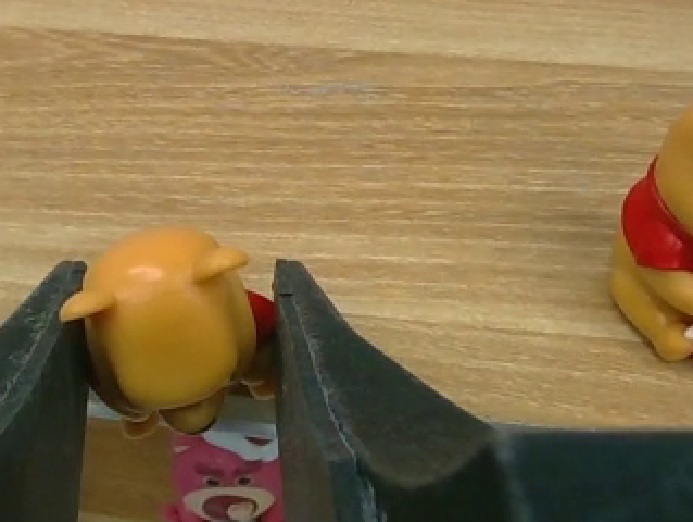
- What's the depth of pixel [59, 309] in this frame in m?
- approximately 0.119m
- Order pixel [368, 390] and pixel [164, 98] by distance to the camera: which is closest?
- pixel [368, 390]
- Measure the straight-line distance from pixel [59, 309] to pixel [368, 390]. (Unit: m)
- approximately 0.051m
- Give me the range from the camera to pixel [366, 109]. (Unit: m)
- approximately 0.195m
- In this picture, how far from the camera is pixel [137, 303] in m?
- approximately 0.123m
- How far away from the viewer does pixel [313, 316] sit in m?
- approximately 0.117m
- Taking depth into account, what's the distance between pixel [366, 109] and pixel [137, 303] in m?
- approximately 0.089m
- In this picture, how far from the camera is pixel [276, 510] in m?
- approximately 0.277m
